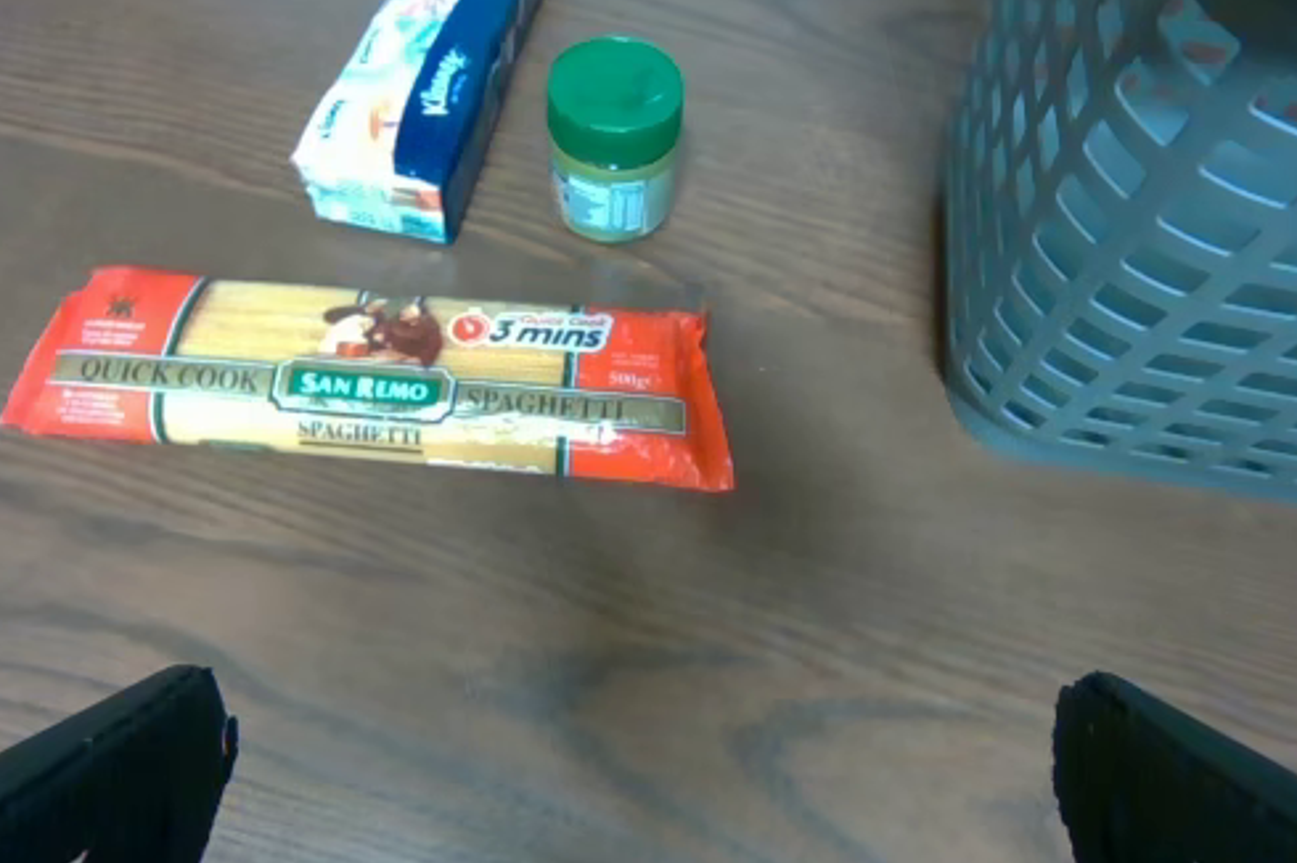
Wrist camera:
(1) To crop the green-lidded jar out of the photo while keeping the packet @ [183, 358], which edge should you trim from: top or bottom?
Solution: top
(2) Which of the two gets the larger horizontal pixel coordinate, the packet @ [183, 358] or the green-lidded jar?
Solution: the green-lidded jar
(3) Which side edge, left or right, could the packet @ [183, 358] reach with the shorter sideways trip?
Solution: left
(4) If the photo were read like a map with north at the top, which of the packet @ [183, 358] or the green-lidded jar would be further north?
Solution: the green-lidded jar
